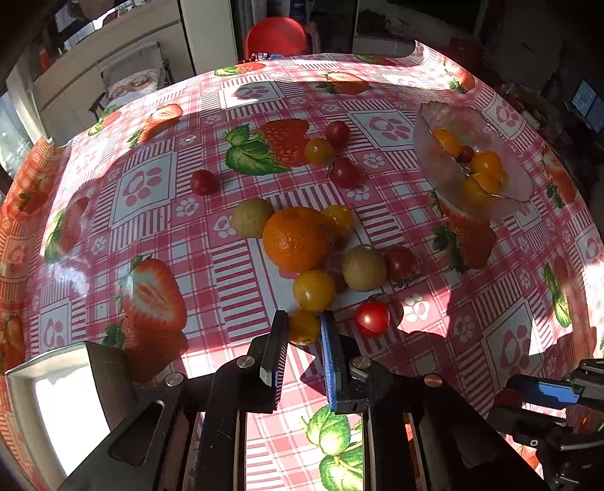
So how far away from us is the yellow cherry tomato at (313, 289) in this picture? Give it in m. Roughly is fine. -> 0.12 m
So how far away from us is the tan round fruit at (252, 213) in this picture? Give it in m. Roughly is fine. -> 0.13 m
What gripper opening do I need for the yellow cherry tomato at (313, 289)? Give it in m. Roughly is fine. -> 0.02 m
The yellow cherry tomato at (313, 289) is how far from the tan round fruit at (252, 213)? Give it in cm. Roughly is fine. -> 6 cm
